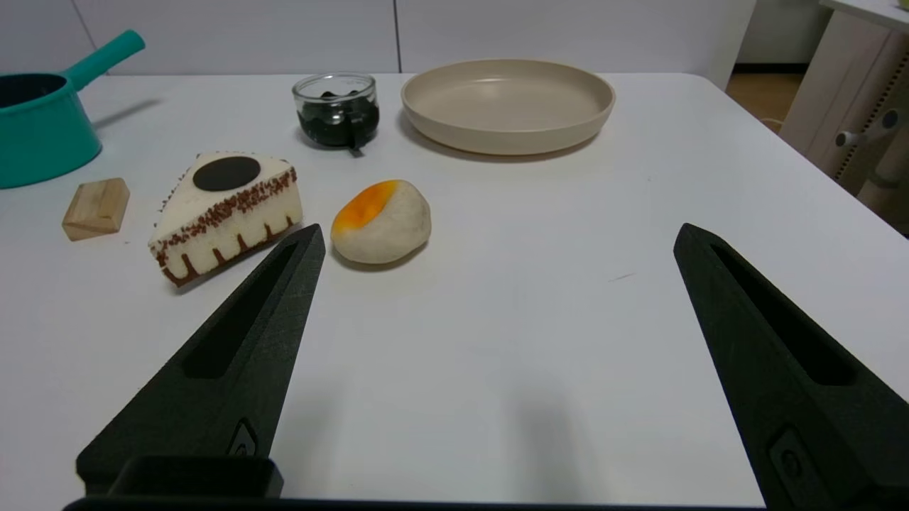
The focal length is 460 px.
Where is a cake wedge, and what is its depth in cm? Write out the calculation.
Pixel: (225, 206)
Endpoints: (148, 242), (294, 168)
Apparent size = √((294 − 148)² + (242 − 168)²) = 164 px
True size ≈ 9.4 cm
Depth = focal length × true size ÷ apparent size = 460 × 9.4 ÷ 164 = 26.4 cm
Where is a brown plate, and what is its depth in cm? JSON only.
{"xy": [508, 104], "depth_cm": 51.4}
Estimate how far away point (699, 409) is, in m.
0.22
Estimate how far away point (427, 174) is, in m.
0.40
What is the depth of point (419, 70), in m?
0.63
